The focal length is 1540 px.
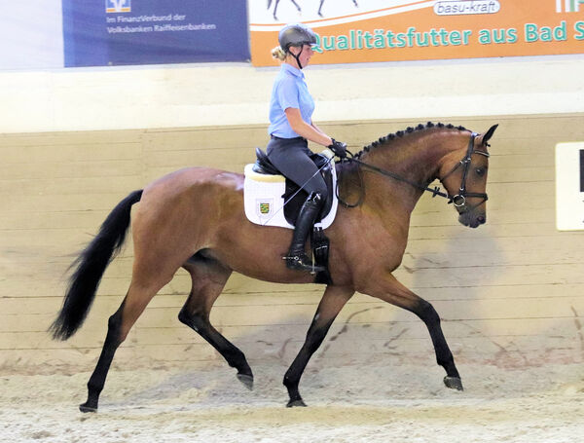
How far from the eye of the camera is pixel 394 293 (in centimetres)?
995

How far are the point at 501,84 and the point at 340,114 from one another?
1250 millimetres

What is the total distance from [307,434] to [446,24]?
4.13m

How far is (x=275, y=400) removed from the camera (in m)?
10.9

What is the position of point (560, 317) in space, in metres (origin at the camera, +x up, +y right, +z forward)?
(-0.73, 2.03, 11.65)

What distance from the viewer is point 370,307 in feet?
38.8

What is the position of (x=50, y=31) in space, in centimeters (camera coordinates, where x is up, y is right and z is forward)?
(149, -190, 1205)

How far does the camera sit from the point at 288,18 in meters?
11.7

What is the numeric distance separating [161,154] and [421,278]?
224 cm

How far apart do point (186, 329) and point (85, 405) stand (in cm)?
189

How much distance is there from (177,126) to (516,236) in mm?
2756

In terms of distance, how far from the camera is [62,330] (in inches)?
414

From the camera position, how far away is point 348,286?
10.3 meters

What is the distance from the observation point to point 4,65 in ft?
39.8

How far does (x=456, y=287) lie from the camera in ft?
38.6

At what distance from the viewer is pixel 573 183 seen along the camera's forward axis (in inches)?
460

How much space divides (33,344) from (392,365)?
2.81m

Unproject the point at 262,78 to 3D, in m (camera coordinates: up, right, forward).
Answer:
(1.10, -0.23, 11.87)
